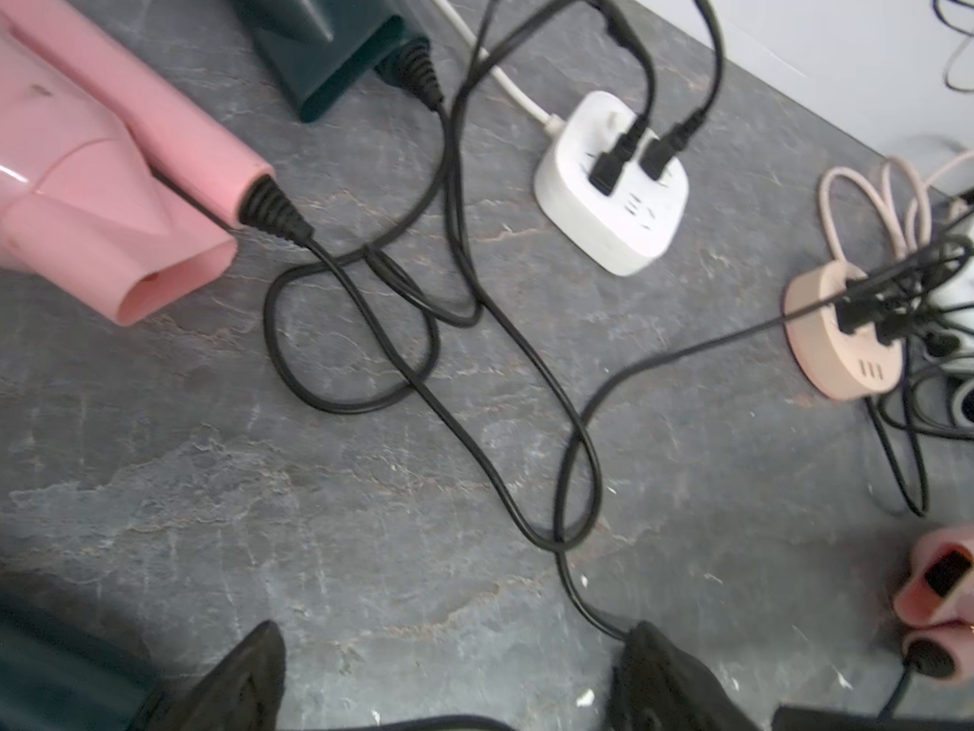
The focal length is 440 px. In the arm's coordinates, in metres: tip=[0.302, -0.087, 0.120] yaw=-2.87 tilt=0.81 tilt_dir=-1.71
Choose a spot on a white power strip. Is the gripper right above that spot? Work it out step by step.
White power strip: pixel (618, 240)
Going straight down, the gripper lands at: (355, 572)
Error right in the picture ≈ 0.151 m
Error up in the picture ≈ 0.180 m
Picture right, in the arm's axes = (cos(yaw), sin(yaw)) = (cos(-2.87), sin(-2.87)) = (-0.963, -0.268)
Picture up, in the arm's axes = (-sin(yaw), cos(yaw)) = (0.268, -0.963)
Move = error right × picture right + error up × picture up = 0.151 × (-0.963, -0.268) + 0.180 × (0.268, -0.963) = (-0.097, -0.214) m
Target = tip + move = (0.302, -0.087) + (-0.097, -0.214) = (0.205, -0.301) m
Length of the move = √((-0.097)² + (-0.214)²) = 0.235 m
Lined up (within 0.02 m)? 0.235 ≥ 0.02, so no
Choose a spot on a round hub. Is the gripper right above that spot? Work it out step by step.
Round hub: pixel (835, 345)
Going straight down, the gripper lands at: (355, 572)
Error right in the picture ≈ 0.361 m
Error up in the picture ≈ 0.142 m
Picture right, in the arm's axes = (cos(yaw), sin(yaw)) = (cos(-2.87), sin(-2.87)) = (-0.963, -0.268)
Picture up, in the arm's axes = (-sin(yaw), cos(yaw)) = (0.268, -0.963)
Move = error right × picture right + error up × picture up = 0.361 × (-0.963, -0.268) + 0.142 × (0.268, -0.963) = (-0.310, -0.233) m
Target = tip + move = (0.302, -0.087) + (-0.310, -0.233) = (-0.008, -0.320) m
Length of the move = √((-0.310)² + (-0.233)²) = 0.388 m
Lined up (within 0.02 m)? 0.388 ≥ 0.02, so no
